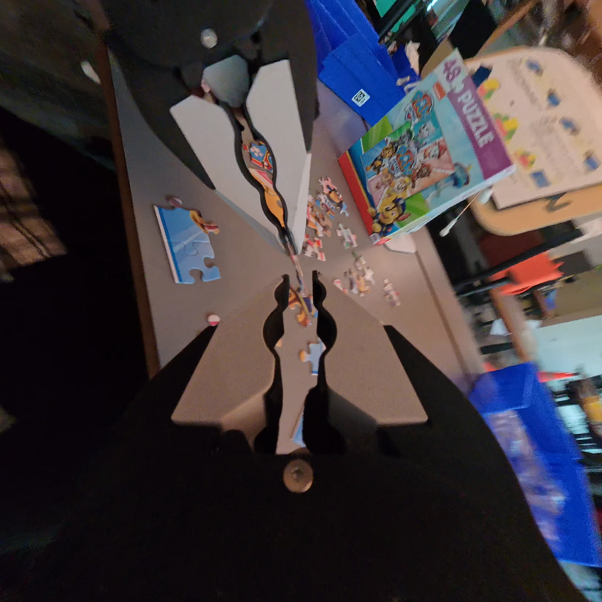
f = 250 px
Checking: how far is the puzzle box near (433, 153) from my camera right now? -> 37.4 cm
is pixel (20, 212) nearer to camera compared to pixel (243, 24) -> no
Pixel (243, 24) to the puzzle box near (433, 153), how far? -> 35.9 cm
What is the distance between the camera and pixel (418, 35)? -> 219.1 cm
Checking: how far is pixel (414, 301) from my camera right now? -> 50.2 cm
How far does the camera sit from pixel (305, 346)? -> 26.1 cm
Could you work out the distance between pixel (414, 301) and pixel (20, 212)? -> 56.4 cm
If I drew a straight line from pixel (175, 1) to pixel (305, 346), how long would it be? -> 23.8 cm
